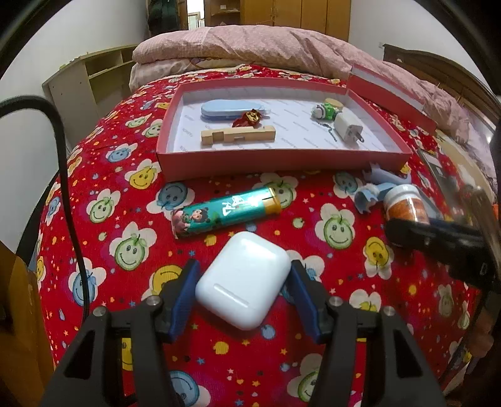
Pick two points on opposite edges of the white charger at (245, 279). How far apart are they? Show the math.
Physical size ≈ 4.1 cm
Opposite edges: (213, 261), (276, 297)
Apparent size = √((276 - 213)² + (297 - 261)²) = 73 px
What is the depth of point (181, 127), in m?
0.20
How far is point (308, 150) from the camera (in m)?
0.14
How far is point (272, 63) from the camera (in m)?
0.56
